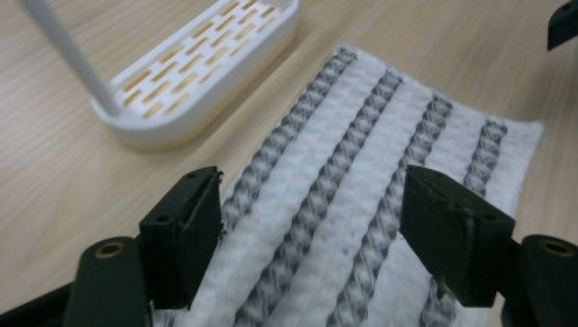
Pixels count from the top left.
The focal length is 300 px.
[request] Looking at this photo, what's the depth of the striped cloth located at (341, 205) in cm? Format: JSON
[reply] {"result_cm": 16.2}
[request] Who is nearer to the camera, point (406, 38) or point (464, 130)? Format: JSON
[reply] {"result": "point (464, 130)"}
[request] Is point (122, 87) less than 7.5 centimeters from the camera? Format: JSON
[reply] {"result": false}
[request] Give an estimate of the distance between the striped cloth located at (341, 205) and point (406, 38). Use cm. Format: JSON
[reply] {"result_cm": 15.8}
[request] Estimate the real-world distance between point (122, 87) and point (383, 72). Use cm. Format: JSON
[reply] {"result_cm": 17.4}
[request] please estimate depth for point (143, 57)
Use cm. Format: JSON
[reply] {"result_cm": 19.5}
